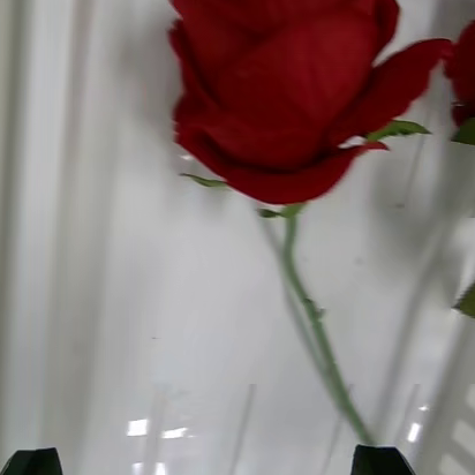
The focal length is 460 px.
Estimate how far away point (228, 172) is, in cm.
15.0
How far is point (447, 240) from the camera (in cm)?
23.9
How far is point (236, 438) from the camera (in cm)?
24.7
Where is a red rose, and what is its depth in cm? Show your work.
Pixel: (271, 89)
Opposite edges: (184, 86), (427, 75)
Apparent size = sqrt((427 - 184)**2 + (86 - 75)**2) = 243 px
Real size ~ 7.7 cm
Depth = focal length * real size / apparent size = 460 * 7.7 / 243 = 14.6 cm
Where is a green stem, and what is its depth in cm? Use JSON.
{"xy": [333, 378], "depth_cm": 24.9}
